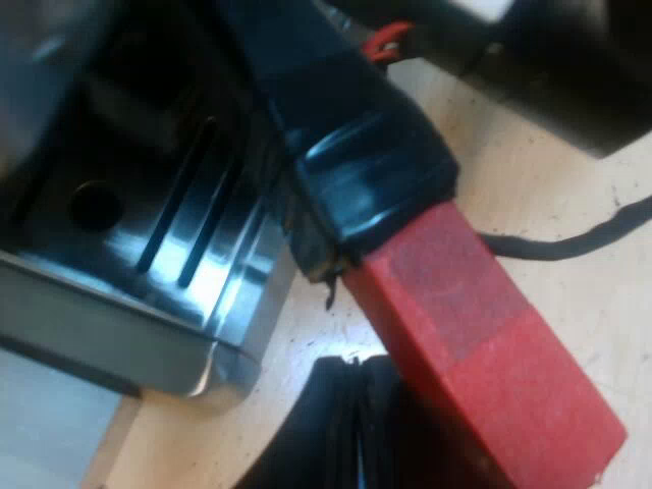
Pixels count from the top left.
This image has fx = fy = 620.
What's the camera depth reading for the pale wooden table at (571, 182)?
Approximately 0.330m
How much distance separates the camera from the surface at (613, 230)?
Approximately 0.326m
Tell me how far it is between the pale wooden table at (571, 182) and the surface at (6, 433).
Approximately 0.283m
